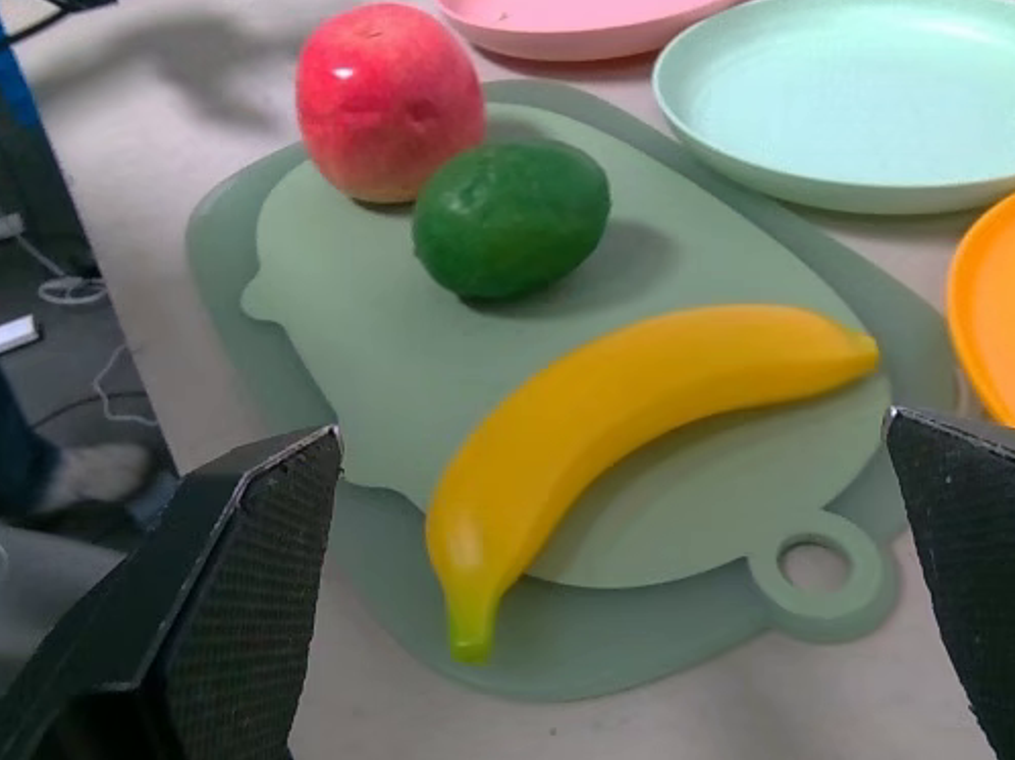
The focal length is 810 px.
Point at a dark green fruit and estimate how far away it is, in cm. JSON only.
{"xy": [510, 216], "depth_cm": 26.5}
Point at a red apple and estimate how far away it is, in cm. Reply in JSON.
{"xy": [388, 86], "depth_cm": 30.3}
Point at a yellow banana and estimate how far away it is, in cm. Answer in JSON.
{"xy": [663, 371], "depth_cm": 22.7}
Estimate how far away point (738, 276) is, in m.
0.292
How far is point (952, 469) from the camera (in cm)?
8.7
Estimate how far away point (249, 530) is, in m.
0.072
